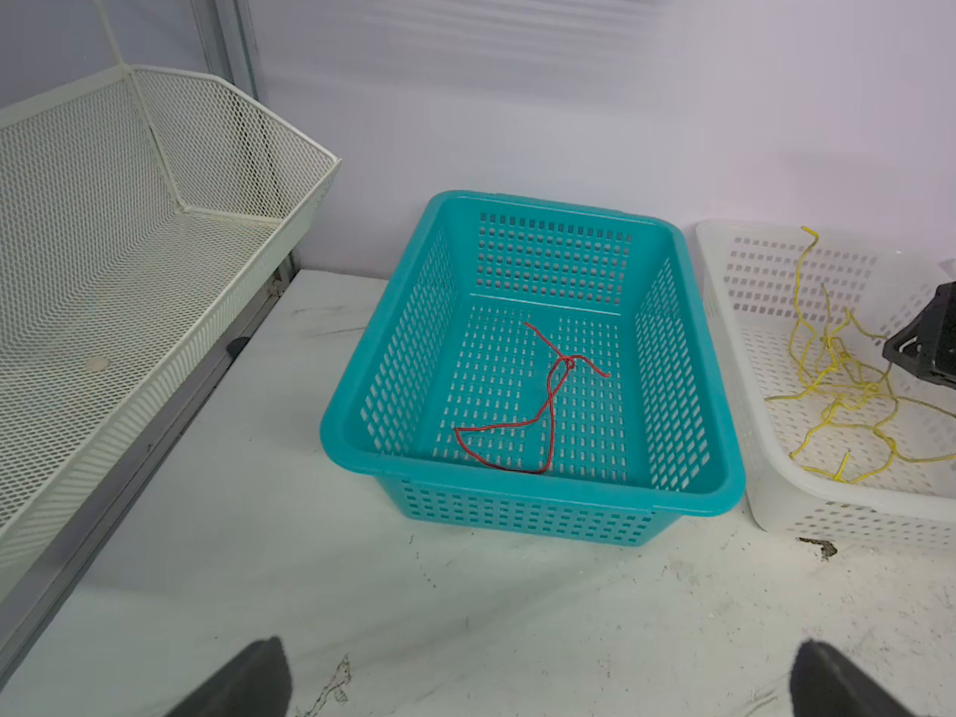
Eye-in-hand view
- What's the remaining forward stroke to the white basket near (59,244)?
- 250 millimeters
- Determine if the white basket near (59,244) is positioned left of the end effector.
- yep
